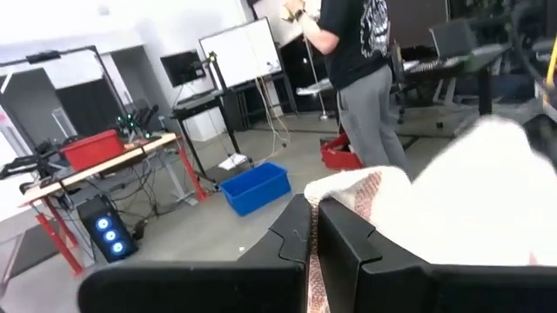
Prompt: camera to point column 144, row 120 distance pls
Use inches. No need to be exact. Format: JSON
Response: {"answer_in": 116}

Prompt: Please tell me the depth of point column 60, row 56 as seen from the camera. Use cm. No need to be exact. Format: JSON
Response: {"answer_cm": 278}

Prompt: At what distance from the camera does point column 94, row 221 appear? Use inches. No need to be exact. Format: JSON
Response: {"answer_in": 88}

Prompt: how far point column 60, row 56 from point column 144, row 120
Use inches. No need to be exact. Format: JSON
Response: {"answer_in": 39}

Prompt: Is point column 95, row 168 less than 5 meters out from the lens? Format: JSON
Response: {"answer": true}

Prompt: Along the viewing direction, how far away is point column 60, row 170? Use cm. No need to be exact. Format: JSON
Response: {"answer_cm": 247}

